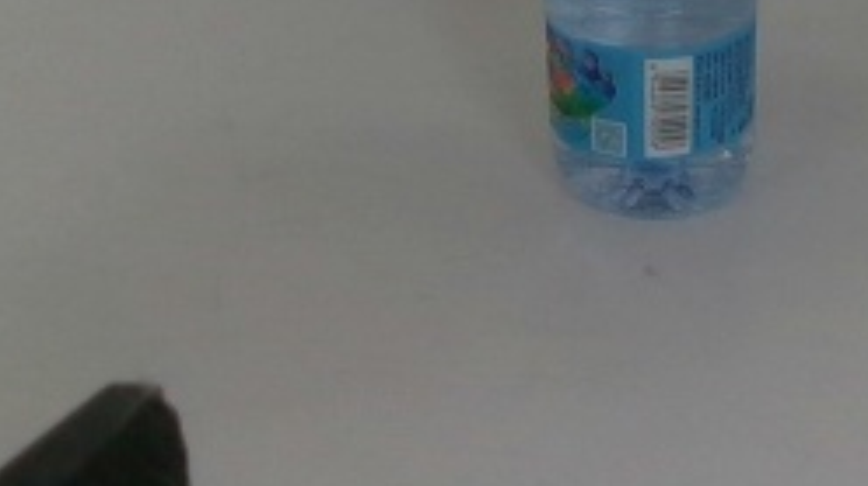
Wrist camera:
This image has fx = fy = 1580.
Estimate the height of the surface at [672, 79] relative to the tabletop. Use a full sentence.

Relative to the tabletop, the height of the surface at [672, 79] is 0.052 metres.

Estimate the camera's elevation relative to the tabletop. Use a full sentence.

The lens's height over the tabletop is 0.274 metres.

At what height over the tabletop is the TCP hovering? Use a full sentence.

The tool tip's height over the tabletop is 0.191 metres.

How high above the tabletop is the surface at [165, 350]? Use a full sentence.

The surface at [165, 350] is 0.000 metres above the tabletop.

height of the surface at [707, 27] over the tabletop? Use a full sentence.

The surface at [707, 27] is 0.066 metres above the tabletop.

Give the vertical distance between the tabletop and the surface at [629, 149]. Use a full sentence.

Measured up from the tabletop, the surface at [629, 149] is at 0.028 metres.

